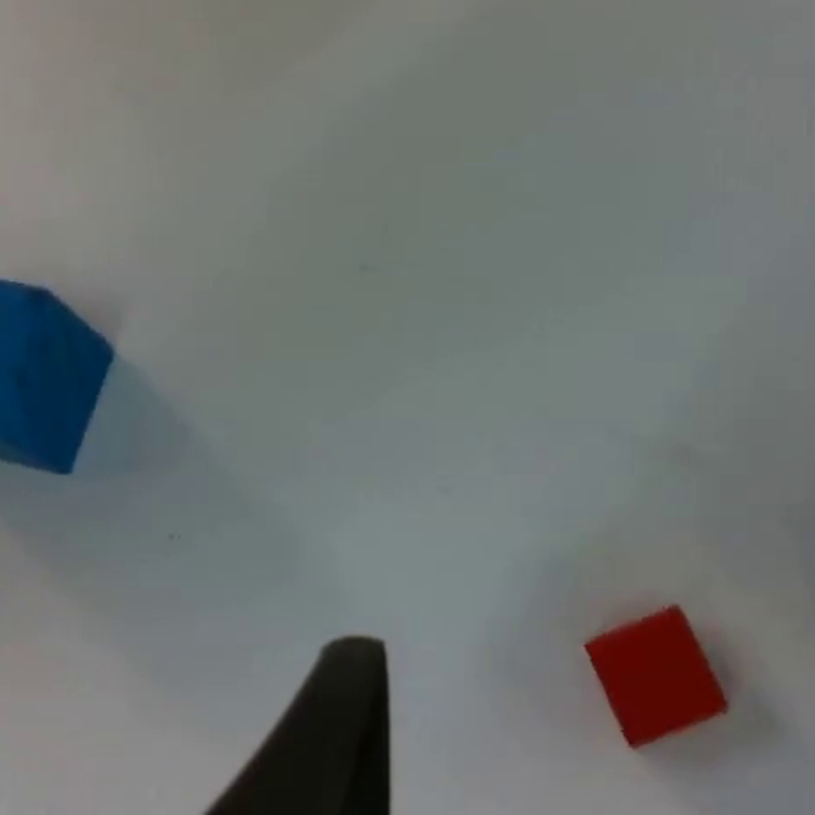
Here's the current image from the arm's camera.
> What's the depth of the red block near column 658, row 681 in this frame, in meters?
0.296 m
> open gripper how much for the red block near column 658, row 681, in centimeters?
2.8 cm
